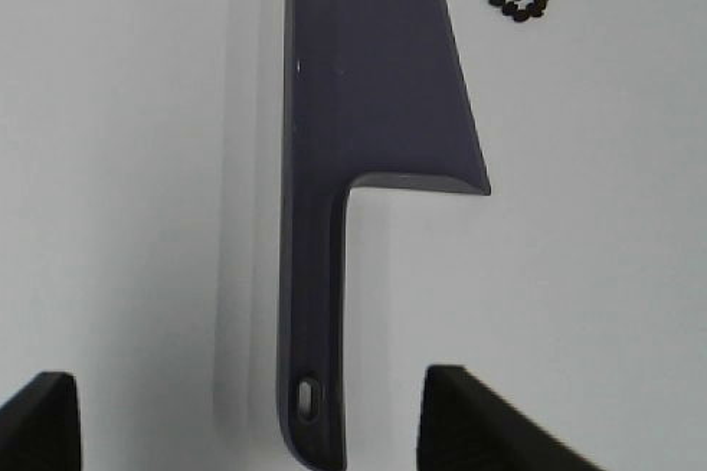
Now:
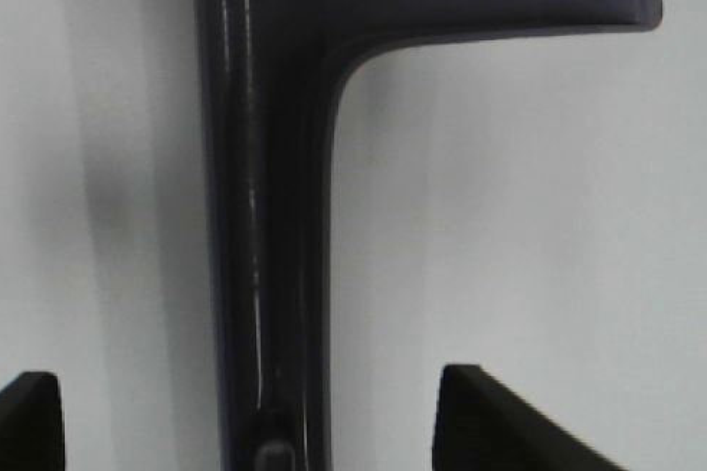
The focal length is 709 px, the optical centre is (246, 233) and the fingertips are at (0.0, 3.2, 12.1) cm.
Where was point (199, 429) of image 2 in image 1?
[261, 380]
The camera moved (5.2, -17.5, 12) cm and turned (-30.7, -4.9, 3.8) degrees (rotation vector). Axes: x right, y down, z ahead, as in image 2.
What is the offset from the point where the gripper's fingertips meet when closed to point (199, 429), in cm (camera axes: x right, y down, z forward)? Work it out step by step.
In image 1: (261, 380)
Lens distortion: small
With the camera's turn undone = (261, 380) rotated by (30.7, 4.9, -3.8) degrees = (322, -15)
Parallax in y = -15 - 429 = -444 px
Pixels from centre = -15 - 233 = -248 px
Depth = (focal length * move down - pixels from centre * move ahead) / parallax = (709 * (-17.5) - (-248) * 12) / (-444) = (-12407.5 - (-2976)) / (-444) = -9431.5 / (-444) = 21.2 cm
Right of the camera = (x - centre x) * depth / focal length = (199 - 246) * 21.2 / 709 = -1.4 cm
Down from the camera = (y - centre y) * depth / focal length = (429 - 233) * 21.2 / 709 = 5.9 cm
From the fingertips = (right, down, depth) - fingertips = (-1.4, 5.9, 21.2) - (0.0, 3.2, 12.1) = (-1.4, 2.7, 9.1) cm
Would the fingertips close on that exact spot? no
